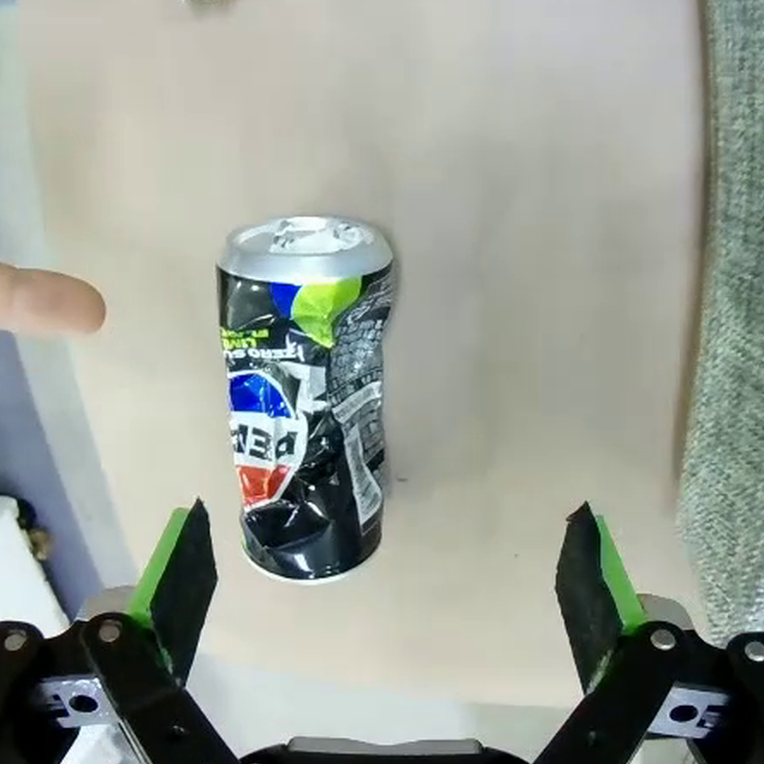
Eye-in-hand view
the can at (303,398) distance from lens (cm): 18.0
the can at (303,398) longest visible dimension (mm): 118
